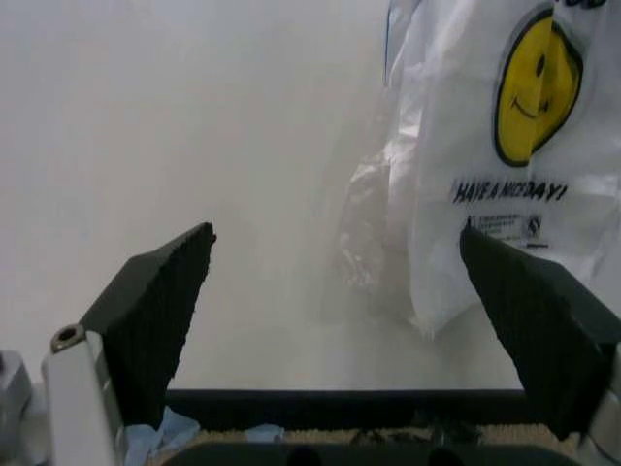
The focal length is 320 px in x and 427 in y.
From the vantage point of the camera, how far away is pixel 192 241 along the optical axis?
0.105 metres

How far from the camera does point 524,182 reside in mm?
346

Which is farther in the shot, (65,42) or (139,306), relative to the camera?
(65,42)

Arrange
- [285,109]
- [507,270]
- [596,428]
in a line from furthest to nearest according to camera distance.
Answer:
[285,109] → [507,270] → [596,428]

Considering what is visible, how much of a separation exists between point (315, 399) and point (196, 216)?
240 mm

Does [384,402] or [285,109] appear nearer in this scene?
[285,109]

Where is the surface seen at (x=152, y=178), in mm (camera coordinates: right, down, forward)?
(-161, -46, 327)

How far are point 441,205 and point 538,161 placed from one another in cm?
14.4

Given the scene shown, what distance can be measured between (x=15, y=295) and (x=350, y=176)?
0.381 m

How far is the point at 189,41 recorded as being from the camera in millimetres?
298

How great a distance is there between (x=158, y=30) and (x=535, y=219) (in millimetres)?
434

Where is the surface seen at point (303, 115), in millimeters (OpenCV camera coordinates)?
(-4, -96, 332)

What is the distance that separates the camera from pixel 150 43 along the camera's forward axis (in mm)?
294

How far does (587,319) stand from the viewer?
72mm

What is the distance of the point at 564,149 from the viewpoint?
13.95 inches

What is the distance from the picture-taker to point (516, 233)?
0.359 m

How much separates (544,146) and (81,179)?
49.6 centimetres

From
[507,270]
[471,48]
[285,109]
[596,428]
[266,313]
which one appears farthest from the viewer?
[266,313]

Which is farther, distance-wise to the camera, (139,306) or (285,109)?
(285,109)

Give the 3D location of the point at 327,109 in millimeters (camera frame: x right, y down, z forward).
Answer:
(22, -101, 333)

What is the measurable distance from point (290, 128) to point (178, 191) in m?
0.130

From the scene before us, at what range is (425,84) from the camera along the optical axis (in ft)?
0.882

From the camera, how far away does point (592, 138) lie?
36.0cm
